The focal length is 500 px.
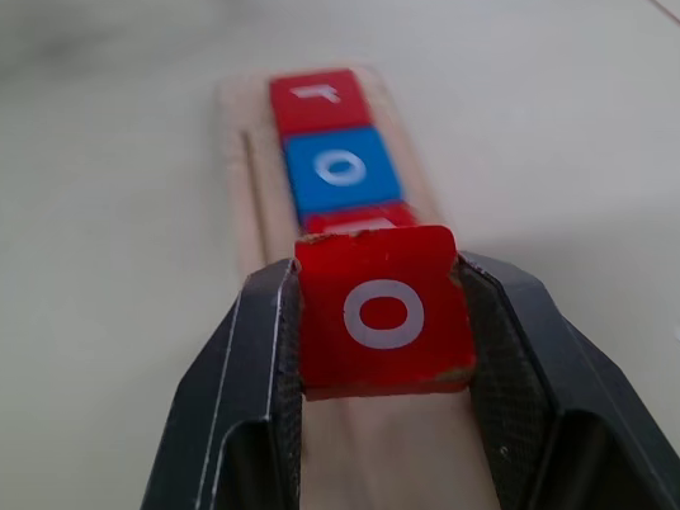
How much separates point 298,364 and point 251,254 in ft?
0.184

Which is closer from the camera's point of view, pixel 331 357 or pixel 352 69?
pixel 331 357

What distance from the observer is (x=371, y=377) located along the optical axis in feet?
0.306

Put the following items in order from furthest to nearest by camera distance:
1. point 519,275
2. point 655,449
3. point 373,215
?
point 373,215, point 519,275, point 655,449

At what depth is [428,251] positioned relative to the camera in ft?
0.323

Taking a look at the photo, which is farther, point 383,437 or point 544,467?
point 383,437

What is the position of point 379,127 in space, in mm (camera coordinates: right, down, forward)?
(14, -44, 171)

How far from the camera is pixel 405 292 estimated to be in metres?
0.097

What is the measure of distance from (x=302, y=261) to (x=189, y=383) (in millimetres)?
40

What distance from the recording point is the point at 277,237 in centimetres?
14.3

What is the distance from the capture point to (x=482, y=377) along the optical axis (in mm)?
85

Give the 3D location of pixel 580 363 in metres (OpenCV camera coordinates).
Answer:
(0.031, 0.014, 0.064)

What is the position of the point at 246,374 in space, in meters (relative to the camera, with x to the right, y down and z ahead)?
(-0.012, 0.016, 0.065)

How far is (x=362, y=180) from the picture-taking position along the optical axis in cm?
14.9

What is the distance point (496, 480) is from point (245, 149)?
123 millimetres

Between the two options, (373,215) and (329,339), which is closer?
(329,339)

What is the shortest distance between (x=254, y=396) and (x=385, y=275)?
0.142 feet

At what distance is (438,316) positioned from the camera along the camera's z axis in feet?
0.309

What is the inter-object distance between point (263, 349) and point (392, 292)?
0.117 feet

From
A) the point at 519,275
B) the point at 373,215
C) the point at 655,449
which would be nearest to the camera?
the point at 655,449

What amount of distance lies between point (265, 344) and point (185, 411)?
0.045 ft

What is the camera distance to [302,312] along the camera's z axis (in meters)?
0.096

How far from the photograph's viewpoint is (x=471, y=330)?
0.300 feet
